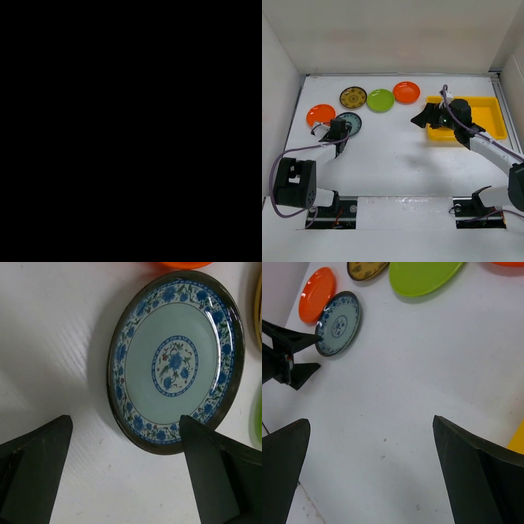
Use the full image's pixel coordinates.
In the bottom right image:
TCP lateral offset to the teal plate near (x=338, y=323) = Left: 3.3 inches
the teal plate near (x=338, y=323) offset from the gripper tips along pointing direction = 14.0 inches
